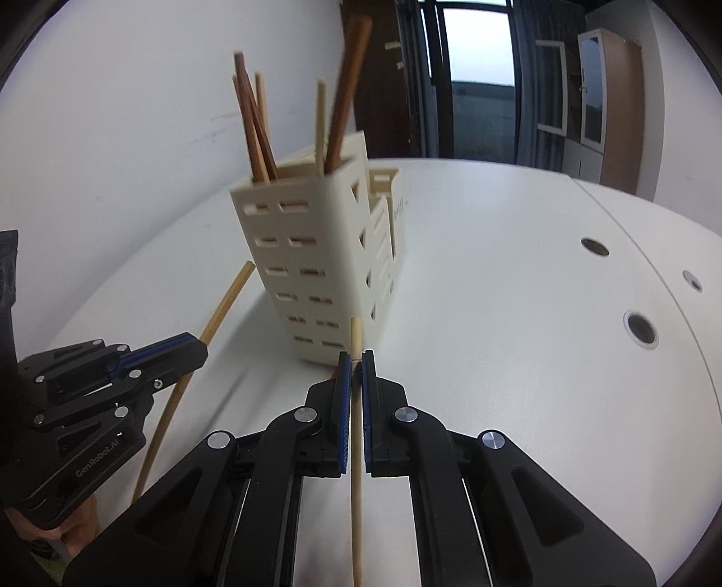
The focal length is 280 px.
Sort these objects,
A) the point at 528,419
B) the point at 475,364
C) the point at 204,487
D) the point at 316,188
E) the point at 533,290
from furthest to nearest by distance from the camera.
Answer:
1. the point at 533,290
2. the point at 475,364
3. the point at 528,419
4. the point at 316,188
5. the point at 204,487

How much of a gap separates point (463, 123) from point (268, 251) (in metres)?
3.00

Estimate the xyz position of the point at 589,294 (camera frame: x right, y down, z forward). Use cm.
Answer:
(27.5, -0.4, 25.1)

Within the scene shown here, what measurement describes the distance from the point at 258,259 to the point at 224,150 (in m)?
0.95

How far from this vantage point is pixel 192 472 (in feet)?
0.16

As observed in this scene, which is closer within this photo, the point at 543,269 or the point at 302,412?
the point at 302,412

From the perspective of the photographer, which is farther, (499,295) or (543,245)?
(543,245)

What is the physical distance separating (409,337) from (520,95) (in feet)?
9.59

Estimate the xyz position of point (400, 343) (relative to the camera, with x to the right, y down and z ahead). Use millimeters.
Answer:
(36, 41, 247)

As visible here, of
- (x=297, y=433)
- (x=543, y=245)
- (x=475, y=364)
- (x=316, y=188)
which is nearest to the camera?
(x=297, y=433)

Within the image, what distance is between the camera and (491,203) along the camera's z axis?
17.75 inches

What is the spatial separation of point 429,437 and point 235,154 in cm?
113.5

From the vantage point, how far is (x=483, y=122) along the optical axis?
2.22 metres

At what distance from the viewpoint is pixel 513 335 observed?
233mm

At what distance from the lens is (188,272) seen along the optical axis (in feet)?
1.34

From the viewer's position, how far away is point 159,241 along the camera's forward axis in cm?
56.3

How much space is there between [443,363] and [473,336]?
42mm

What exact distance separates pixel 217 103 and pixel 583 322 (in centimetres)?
116.8

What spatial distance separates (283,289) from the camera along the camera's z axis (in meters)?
0.18

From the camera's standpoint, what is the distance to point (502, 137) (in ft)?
7.37

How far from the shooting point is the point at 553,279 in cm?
28.1

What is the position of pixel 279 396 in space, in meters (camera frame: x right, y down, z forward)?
(-0.069, 0.083, 0.218)

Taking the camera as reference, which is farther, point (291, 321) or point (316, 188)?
point (291, 321)
